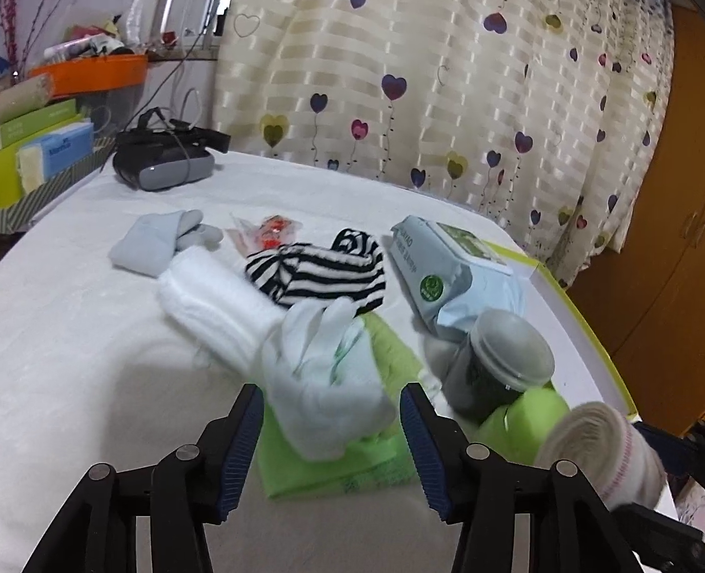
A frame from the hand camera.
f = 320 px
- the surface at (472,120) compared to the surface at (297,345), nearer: surface at (297,345)
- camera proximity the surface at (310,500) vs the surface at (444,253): surface at (310,500)
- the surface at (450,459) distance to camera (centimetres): 7.2
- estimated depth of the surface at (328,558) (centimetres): 11.0
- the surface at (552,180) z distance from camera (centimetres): 81.4
